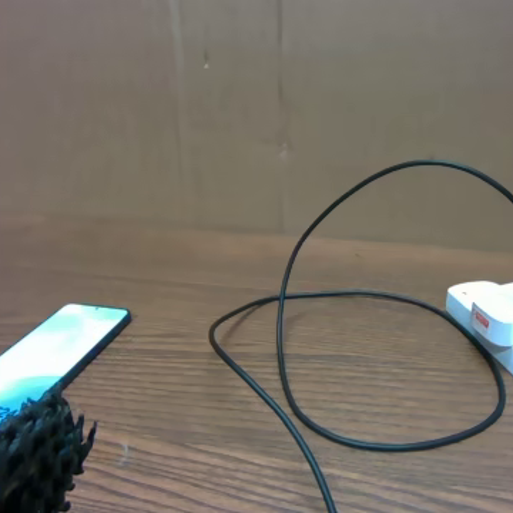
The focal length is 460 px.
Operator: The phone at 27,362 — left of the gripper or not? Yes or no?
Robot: yes
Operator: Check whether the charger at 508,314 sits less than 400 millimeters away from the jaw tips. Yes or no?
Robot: yes
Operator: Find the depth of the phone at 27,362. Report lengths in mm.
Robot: 386 millimeters
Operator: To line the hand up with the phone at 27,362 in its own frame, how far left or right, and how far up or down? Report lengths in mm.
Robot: 245 millimeters left and 172 millimeters down
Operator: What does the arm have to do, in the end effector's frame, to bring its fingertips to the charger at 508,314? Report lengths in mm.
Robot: 153 millimeters right, 128 millimeters down and 249 millimeters forward
